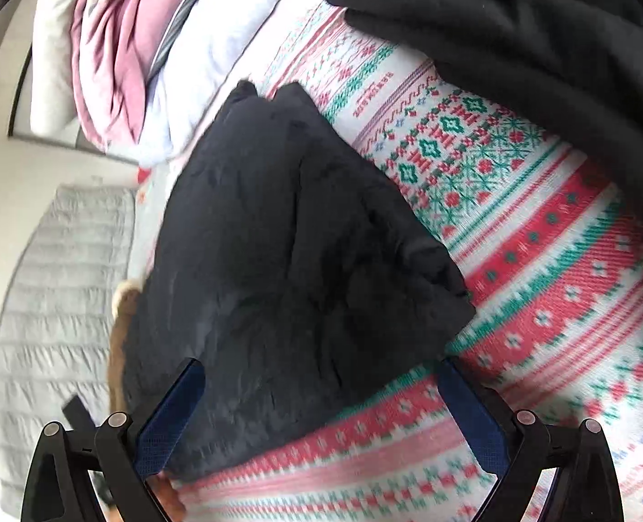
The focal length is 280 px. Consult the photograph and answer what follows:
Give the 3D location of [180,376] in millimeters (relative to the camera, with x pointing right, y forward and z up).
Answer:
(-52, 88, -42)

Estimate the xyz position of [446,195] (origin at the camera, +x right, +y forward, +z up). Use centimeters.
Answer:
(5.7, 11.7, 3.0)

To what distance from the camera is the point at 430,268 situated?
10.8 cm

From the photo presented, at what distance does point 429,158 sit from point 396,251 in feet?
0.174

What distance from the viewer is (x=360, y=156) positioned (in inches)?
5.92

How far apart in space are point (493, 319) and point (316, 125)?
0.501 feet

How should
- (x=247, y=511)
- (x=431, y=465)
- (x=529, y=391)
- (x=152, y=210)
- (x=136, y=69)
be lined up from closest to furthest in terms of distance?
1. (x=529, y=391)
2. (x=431, y=465)
3. (x=247, y=511)
4. (x=136, y=69)
5. (x=152, y=210)

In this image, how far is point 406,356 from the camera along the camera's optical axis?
105 mm

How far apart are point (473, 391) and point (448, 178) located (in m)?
0.092

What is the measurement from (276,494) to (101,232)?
59.83 inches

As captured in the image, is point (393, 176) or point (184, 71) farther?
point (184, 71)

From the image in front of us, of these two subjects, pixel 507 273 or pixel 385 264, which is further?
pixel 385 264

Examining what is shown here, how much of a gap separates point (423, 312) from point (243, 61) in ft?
1.415

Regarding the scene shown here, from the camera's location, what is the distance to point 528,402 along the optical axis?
0.073 metres

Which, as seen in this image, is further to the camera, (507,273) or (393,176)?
(393,176)

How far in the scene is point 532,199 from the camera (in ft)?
0.285

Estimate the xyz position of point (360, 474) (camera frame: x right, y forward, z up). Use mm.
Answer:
(21, 117, -113)

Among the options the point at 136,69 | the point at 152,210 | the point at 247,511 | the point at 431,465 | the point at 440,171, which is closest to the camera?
the point at 431,465

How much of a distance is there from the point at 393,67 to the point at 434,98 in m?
0.052

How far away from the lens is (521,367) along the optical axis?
0.258 feet

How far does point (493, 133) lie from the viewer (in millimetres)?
102

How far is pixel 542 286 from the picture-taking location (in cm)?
7.9

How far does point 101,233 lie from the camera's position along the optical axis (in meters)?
1.128
